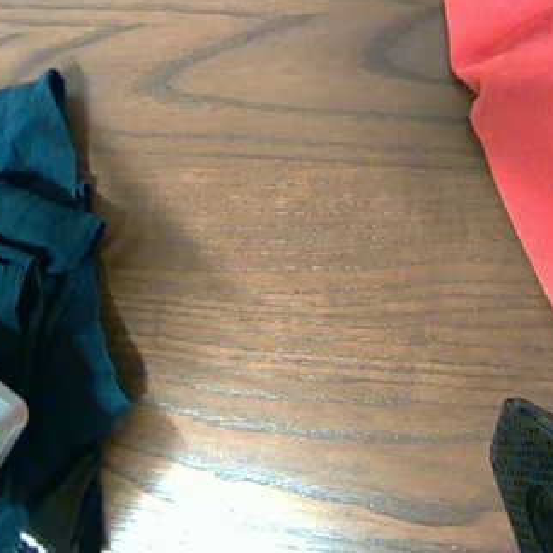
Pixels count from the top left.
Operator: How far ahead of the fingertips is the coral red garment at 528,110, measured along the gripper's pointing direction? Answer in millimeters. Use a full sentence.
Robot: Along the gripper's pointing direction, the coral red garment at 528,110 lies ahead of the fingertips by 202 mm.
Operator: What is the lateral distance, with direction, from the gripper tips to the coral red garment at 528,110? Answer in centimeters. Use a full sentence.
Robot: The horizontal offset in the image from the tool tip to the coral red garment at 528,110 is 15 cm right.
